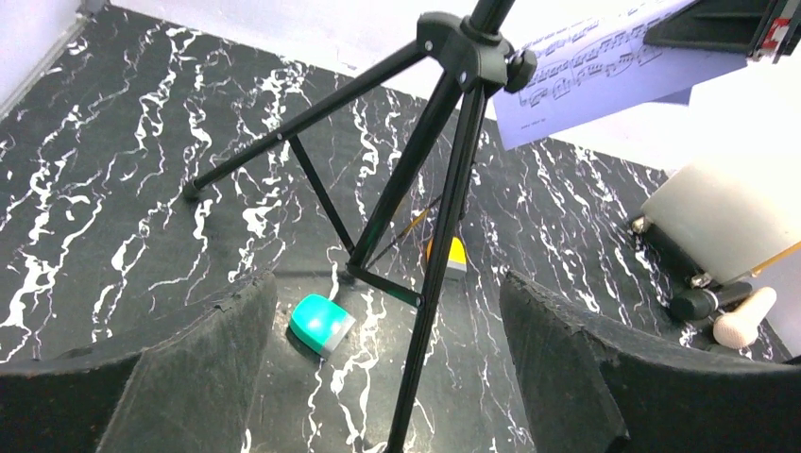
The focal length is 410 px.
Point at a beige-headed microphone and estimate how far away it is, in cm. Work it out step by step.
Pixel: (735, 332)
Endpoints: (739, 307), (758, 333)
Apparent span = sqrt((758 - 739)**2 + (333 - 307)**2) = 32 px
Actual span ~ 4.5 cm
Distance = focal length * actual span / apparent span = 410 * 4.5 / 32 = 57.7 cm
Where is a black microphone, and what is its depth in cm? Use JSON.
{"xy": [696, 302], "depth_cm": 57.5}
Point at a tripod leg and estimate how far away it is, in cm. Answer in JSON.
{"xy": [407, 56], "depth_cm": 25.7}
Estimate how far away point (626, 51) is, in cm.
36.3
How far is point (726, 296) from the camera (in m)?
0.632
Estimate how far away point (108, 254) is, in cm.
36.2
